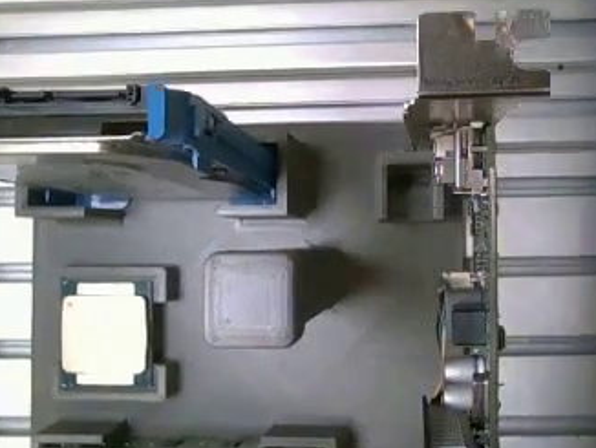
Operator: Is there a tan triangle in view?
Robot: No.
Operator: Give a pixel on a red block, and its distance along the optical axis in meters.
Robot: This photo doesn't show any red block.
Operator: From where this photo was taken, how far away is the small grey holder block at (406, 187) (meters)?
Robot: 0.33 m.
